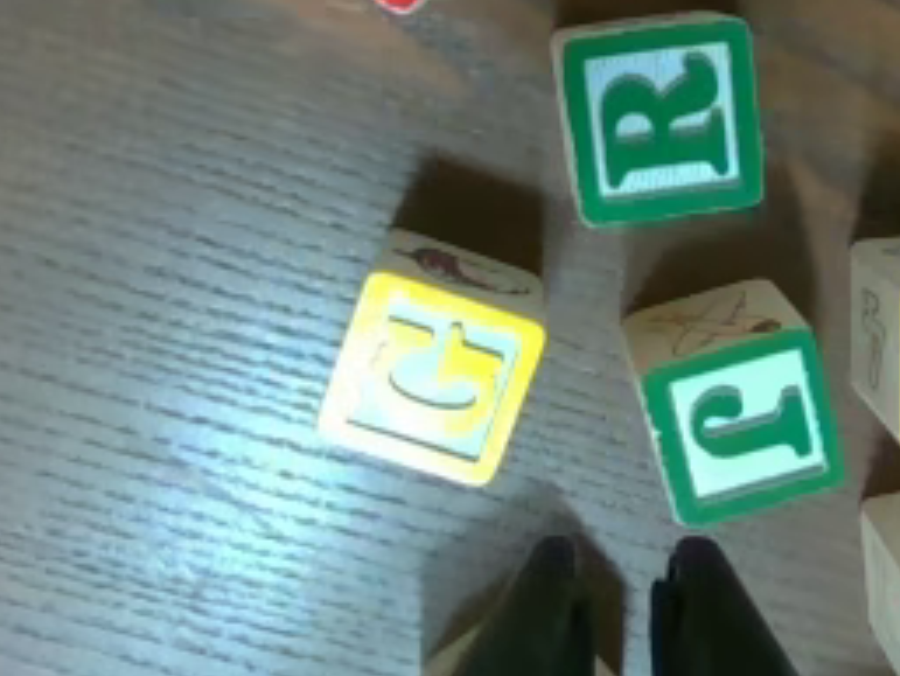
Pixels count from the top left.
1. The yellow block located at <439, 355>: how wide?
approx. 1.1 in
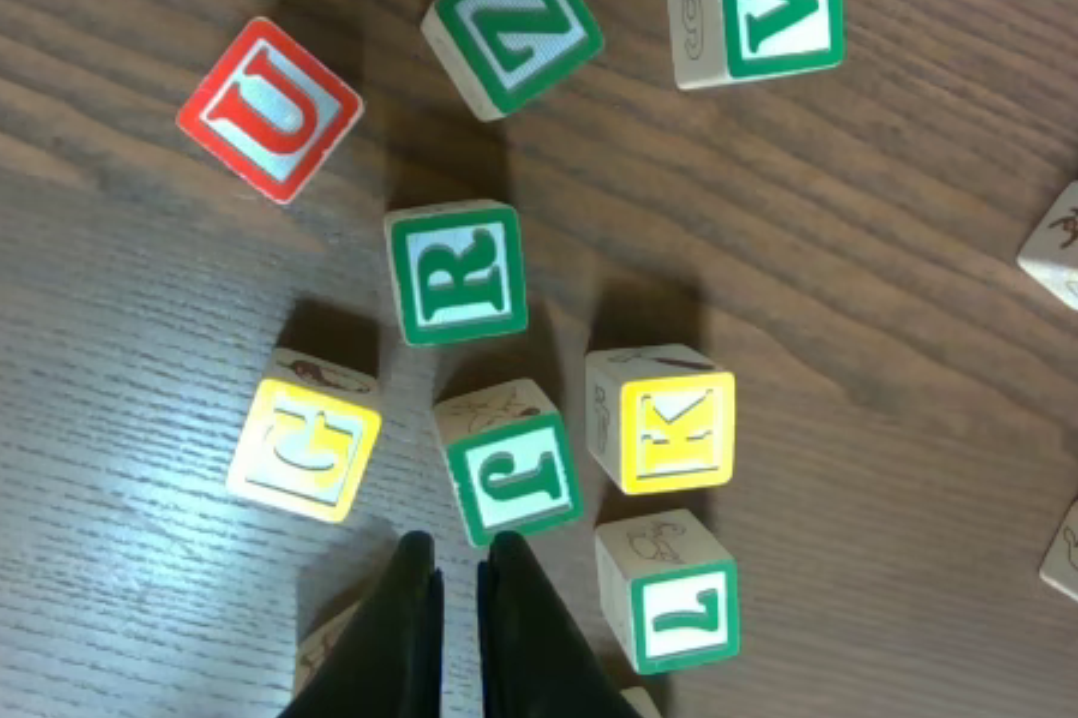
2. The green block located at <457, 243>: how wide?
approx. 1.2 in
